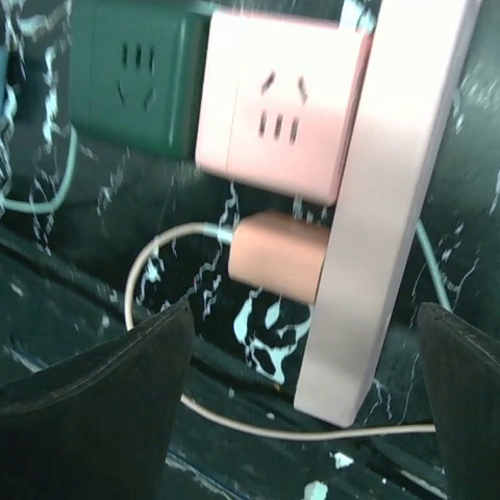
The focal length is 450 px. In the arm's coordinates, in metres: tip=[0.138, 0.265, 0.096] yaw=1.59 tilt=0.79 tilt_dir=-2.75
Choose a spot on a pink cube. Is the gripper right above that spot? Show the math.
Pink cube: pixel (285, 63)
Spot straight below the gripper: (331, 292)
Offset right in the image: about -0.011 m
Offset up in the image: about 0.083 m
Image right, in the arm's axes = (cos(yaw), sin(yaw)) = (cos(1.59), sin(1.59)) = (-0.019, 1.000)
Image up, in the arm's axes = (-sin(yaw), cos(yaw)) = (-1.000, -0.019)
Move = offset right * image right + offset up * image up = -0.011 * (-0.019, 1.000) + 0.083 * (-1.000, -0.019) = (-0.083, -0.013) m
Target = tip + move = (0.138, 0.265) + (-0.083, -0.013) = (0.055, 0.252) m
Length of the move = sqrt((-0.083)^2 + (-0.013)^2) = 0.084 m
Lined up (within 0.02 m)? 0.084 >= 0.02, so no
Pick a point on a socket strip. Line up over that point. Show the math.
Socket strip: pixel (421, 39)
Spot straight below the gripper: (331, 292)
Offset right in the image: about 0.034 m
Offset up in the image: about 0.087 m
Image right, in the arm's axes = (cos(yaw), sin(yaw)) = (cos(1.59), sin(1.59)) = (-0.019, 1.000)
Image up, in the arm's axes = (-sin(yaw), cos(yaw)) = (-1.000, -0.019)
Move = offset right * image right + offset up * image up = 0.034 * (-0.019, 1.000) + 0.087 * (-1.000, -0.019) = (-0.088, 0.032) m
Target = tip + move = (0.138, 0.265) + (-0.088, 0.032) = (0.050, 0.297) m
Length of the move = sqrt((-0.088)^2 + 0.032^2) = 0.094 m
Lined up already (within 0.02 m)? 0.094 >= 0.02, so no
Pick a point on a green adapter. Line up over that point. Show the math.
Green adapter: pixel (139, 47)
Spot straight below the gripper: (331, 292)
Offset right in the image: about -0.069 m
Offset up in the image: about 0.093 m
Image right, in the arm's axes = (cos(yaw), sin(yaw)) = (cos(1.59), sin(1.59)) = (-0.019, 1.000)
Image up, in the arm's axes = (-sin(yaw), cos(yaw)) = (-1.000, -0.019)
Move = offset right * image right + offset up * image up = -0.069 * (-0.019, 1.000) + 0.093 * (-1.000, -0.019) = (-0.092, -0.071) m
Target = tip + move = (0.138, 0.265) + (-0.092, -0.071) = (0.046, 0.194) m
Length of the move = sqrt((-0.092)^2 + (-0.071)^2) = 0.116 m
Lined up already (within 0.02 m)? 0.116 >= 0.02, so no
